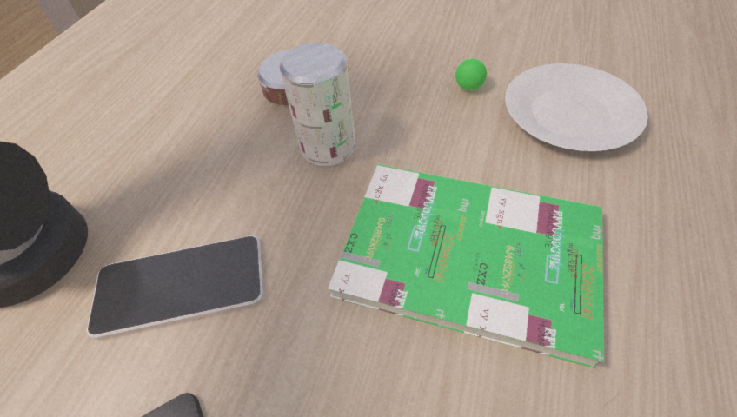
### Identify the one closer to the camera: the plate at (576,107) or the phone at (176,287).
The phone sits closer.

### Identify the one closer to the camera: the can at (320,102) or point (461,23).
The can at (320,102) sits closer.

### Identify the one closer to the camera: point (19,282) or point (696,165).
Point (19,282) sits closer.

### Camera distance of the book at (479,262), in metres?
Its depth is about 0.390 m.

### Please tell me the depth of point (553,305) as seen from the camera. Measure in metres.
It's about 0.362 m away.

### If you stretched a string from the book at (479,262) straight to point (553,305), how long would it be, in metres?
Estimated: 0.070 m.

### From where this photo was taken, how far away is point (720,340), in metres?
About 0.353 m from the camera.

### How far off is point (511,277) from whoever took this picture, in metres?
0.380 m or so.

